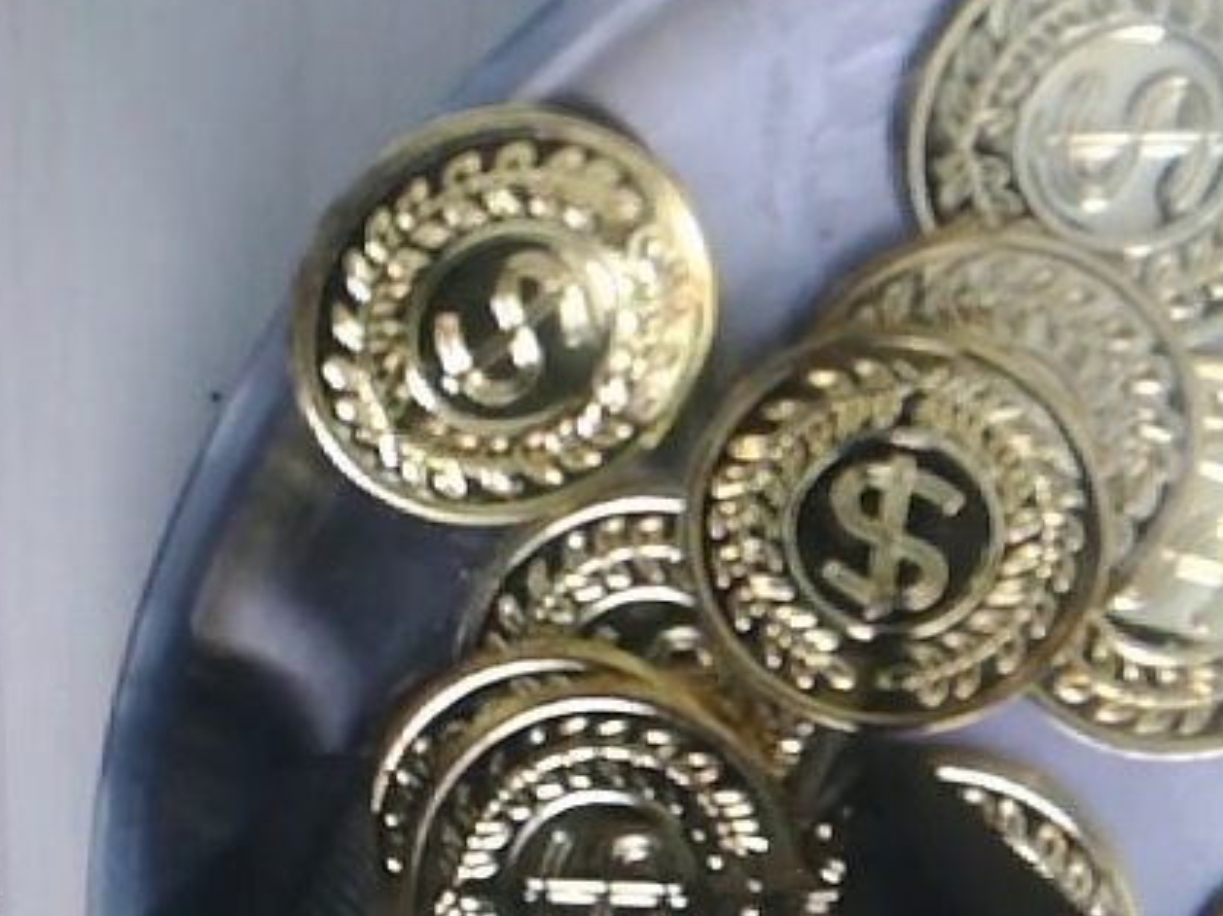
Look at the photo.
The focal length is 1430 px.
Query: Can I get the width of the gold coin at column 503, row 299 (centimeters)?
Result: 3.5 cm
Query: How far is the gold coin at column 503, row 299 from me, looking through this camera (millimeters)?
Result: 113 mm
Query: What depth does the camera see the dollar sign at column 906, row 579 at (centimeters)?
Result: 12.0 cm
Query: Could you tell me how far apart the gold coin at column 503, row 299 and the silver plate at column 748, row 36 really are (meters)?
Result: 0.028 m
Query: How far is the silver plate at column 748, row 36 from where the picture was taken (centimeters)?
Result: 11.2 cm
